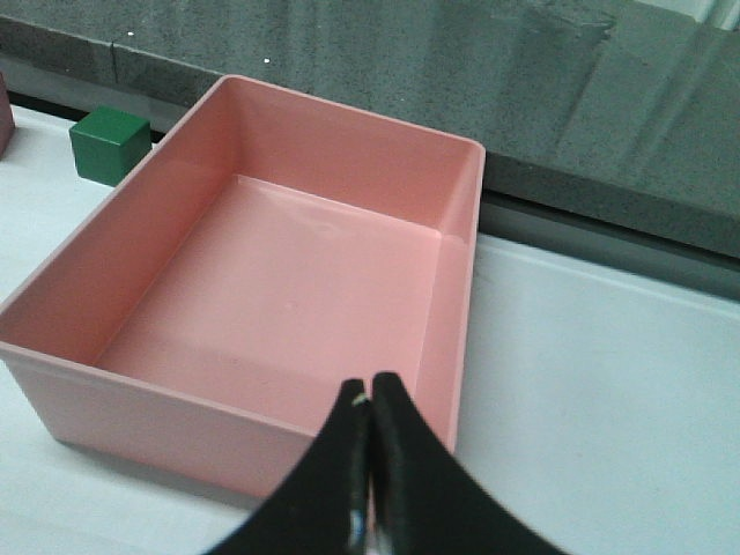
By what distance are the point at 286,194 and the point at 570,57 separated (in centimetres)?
42.4

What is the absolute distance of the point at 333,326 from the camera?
0.447m

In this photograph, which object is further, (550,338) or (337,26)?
(337,26)

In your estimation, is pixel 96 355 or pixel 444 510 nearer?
pixel 444 510

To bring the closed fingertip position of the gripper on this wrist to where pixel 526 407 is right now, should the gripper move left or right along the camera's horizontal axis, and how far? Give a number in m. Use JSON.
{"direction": "right", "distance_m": 0.118}

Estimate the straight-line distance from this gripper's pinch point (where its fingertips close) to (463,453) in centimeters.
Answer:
30.2

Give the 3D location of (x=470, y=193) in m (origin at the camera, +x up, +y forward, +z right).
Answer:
(0.059, 0.478, 0.087)

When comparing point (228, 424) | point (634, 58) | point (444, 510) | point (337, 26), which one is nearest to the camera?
point (444, 510)

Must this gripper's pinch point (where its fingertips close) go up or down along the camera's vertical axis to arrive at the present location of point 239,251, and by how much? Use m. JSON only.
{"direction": "up", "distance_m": 0.043}

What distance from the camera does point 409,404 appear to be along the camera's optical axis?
9.9 centimetres

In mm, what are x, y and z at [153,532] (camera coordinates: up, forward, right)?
(-149, 320, -119)

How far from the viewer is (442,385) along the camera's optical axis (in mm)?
341

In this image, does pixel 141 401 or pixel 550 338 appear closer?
pixel 141 401

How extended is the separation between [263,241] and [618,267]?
35.2cm

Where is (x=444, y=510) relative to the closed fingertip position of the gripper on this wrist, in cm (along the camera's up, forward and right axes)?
(0.2, -4.8, 0.6)

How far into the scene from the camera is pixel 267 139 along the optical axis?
53.2 centimetres

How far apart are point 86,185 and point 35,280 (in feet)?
0.782

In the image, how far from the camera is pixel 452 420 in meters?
0.298

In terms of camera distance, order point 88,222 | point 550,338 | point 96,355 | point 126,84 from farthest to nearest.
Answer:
point 126,84 → point 550,338 → point 96,355 → point 88,222

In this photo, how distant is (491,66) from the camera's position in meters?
0.653

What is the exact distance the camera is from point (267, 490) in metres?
0.330

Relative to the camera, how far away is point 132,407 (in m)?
0.289

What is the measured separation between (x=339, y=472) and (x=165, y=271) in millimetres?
406

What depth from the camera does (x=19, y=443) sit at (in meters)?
0.340

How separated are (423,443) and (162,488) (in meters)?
0.302

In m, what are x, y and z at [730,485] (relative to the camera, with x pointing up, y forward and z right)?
(-0.160, 0.416, 0.264)

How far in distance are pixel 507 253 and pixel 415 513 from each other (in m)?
0.512
